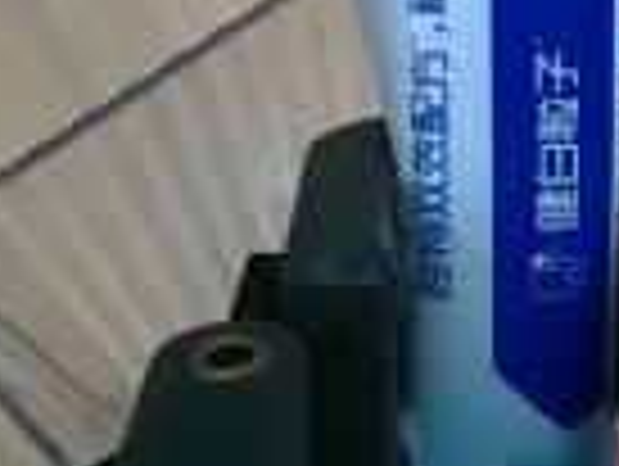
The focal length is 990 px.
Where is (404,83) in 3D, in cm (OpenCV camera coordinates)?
(0.8, -1.3, 8.1)

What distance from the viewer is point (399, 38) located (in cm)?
8.0

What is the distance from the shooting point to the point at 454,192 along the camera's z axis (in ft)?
0.27

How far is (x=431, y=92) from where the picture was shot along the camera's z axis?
8.0cm

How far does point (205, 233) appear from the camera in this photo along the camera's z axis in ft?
0.75

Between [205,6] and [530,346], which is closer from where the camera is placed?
[530,346]

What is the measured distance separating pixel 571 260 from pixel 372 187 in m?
0.02

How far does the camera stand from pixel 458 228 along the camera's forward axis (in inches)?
3.25

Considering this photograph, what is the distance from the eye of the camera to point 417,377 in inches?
3.41

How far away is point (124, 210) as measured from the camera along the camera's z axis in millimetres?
233

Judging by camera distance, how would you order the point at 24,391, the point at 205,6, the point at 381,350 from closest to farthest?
the point at 381,350 → the point at 24,391 → the point at 205,6

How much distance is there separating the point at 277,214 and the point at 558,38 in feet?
0.51

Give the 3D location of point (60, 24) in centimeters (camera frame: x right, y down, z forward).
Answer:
(-6.4, -5.5, 26.1)

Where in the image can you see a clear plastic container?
(20, 219)

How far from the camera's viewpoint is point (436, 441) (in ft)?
0.28

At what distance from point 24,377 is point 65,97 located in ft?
0.23

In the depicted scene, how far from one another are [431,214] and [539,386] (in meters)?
0.02

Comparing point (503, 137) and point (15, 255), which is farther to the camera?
point (15, 255)
